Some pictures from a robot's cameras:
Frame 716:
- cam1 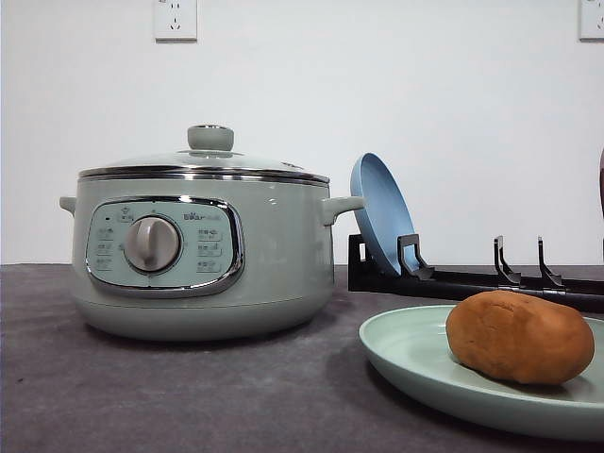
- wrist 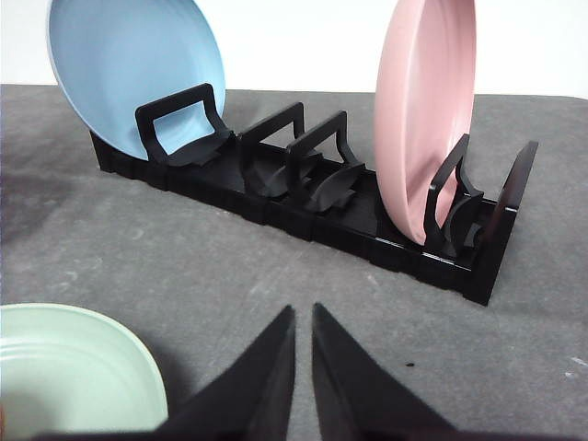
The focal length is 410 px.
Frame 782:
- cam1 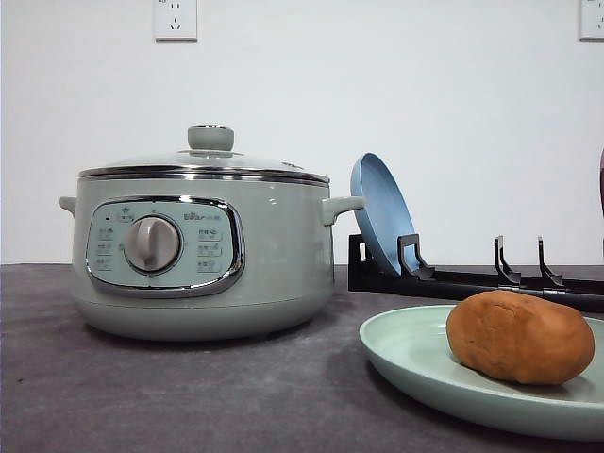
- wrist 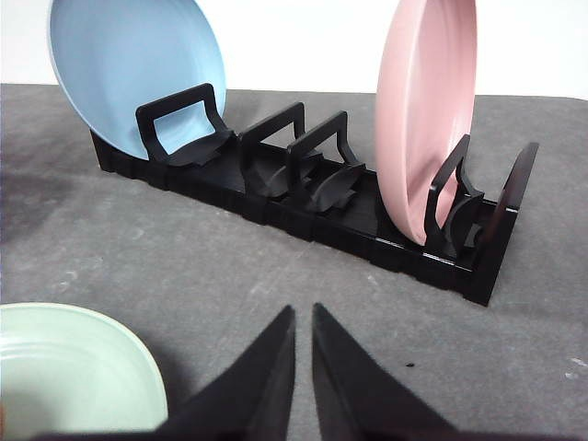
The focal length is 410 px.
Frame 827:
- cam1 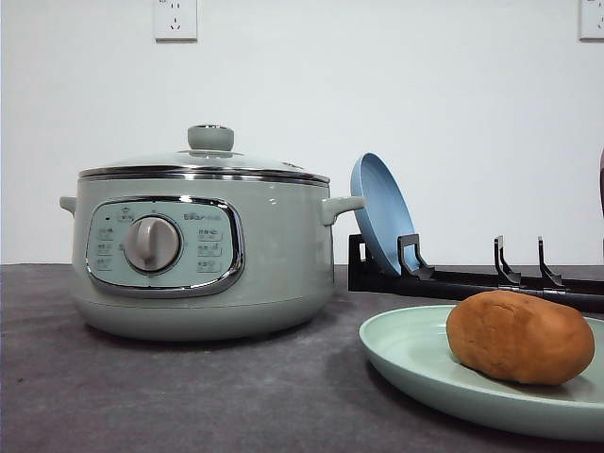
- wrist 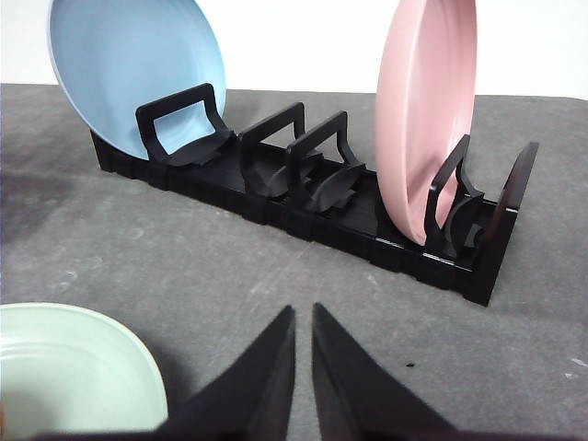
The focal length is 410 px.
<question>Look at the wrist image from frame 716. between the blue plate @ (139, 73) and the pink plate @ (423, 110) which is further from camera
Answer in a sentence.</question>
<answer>Comparing how far the blue plate @ (139, 73) and the pink plate @ (423, 110) are from the camera, the farther is the blue plate.</answer>
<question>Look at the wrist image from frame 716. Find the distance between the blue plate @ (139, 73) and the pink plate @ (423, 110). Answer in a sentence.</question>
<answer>The Euclidean distance from the blue plate @ (139, 73) to the pink plate @ (423, 110) measures 12 in.</answer>
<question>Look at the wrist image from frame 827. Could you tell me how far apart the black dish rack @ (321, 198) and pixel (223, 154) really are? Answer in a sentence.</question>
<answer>Measured point to point, the black dish rack @ (321, 198) and pixel (223, 154) are 6 in apart.</answer>
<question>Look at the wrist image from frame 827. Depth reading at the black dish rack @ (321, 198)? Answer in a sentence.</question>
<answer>The scene depth at the black dish rack @ (321, 198) is 14 in.</answer>
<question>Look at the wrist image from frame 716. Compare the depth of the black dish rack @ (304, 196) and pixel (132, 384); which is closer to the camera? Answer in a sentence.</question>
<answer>The nearer to the camera, of the black dish rack @ (304, 196) and pixel (132, 384), is pixel (132, 384).</answer>
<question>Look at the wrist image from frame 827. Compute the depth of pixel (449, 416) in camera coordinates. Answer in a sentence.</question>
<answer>Looking through the camera, pixel (449, 416) is about 9 in away.</answer>
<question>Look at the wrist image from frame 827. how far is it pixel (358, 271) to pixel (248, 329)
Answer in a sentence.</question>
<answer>The real-world distance between pixel (358, 271) and pixel (248, 329) is approximately 4 in.</answer>
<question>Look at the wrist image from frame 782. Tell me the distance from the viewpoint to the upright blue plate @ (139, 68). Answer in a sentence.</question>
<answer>The upright blue plate @ (139, 68) appears at a camera distance of 17 in.</answer>
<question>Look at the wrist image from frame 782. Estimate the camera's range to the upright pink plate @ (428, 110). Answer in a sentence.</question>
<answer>From the look of it, the upright pink plate @ (428, 110) is 14 in from the camera.</answer>
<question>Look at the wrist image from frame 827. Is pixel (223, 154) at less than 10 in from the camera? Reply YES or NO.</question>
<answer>NO</answer>
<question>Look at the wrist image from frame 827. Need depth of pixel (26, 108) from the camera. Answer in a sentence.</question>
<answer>Pixel (26, 108) sits 24 in from the camera.</answer>
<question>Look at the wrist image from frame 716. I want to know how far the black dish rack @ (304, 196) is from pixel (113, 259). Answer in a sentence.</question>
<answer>The black dish rack @ (304, 196) and pixel (113, 259) sit about 6 in from each other.</answer>
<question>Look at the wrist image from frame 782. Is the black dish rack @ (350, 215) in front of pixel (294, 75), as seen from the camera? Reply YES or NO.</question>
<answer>YES</answer>
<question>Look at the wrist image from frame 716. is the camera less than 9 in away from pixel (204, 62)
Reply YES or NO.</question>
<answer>NO</answer>
